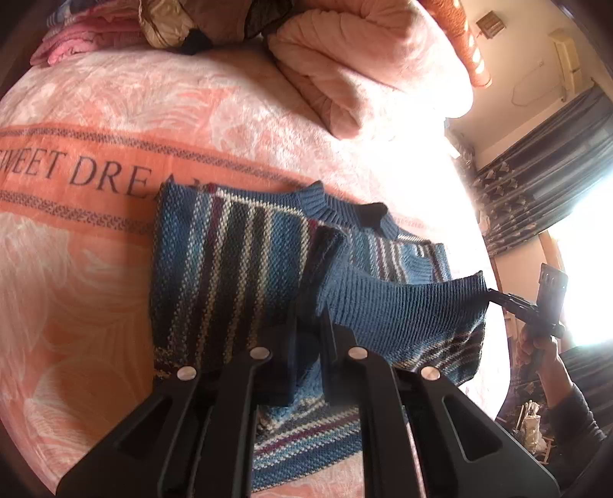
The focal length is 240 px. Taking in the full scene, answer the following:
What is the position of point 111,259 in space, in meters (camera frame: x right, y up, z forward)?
(-0.187, -0.008, 0.165)

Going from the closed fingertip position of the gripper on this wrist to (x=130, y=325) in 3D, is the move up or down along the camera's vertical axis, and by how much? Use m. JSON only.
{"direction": "down", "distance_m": 0.031}

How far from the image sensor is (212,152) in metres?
0.27

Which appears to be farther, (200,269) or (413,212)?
(413,212)

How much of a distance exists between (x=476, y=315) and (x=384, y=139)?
1.413 feet

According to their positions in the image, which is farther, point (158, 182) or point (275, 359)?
point (158, 182)

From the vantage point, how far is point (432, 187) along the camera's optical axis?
0.63 metres

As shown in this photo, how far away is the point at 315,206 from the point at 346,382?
0.26 meters

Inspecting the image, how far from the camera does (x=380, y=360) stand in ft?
0.23

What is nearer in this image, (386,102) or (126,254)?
(126,254)

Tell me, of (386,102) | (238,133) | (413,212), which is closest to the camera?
(238,133)

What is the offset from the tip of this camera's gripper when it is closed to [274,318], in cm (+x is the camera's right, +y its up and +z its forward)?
(-3.1, -2.8, 8.1)

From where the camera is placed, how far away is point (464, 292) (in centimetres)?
27.9

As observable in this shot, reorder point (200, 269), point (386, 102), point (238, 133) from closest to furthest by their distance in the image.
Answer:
point (200, 269)
point (238, 133)
point (386, 102)

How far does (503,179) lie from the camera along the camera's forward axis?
74.09 inches

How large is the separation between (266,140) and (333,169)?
12.5 centimetres

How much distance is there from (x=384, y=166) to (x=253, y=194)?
1.224 feet

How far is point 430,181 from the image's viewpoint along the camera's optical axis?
2.113ft

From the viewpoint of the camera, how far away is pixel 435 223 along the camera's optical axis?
0.54m

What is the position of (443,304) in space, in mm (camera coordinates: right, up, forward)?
(164, -64, 246)

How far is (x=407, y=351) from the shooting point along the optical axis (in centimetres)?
21.5

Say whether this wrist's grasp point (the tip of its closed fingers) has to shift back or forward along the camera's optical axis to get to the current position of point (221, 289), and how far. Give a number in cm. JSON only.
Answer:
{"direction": "forward", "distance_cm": 6.9}

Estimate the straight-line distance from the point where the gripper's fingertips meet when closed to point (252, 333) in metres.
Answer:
0.09

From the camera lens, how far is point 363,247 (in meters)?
0.30

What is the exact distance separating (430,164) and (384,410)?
0.88 metres

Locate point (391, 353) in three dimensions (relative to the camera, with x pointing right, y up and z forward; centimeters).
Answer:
(8.1, -9.9, 20.3)

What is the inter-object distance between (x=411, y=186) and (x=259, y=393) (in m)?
0.59
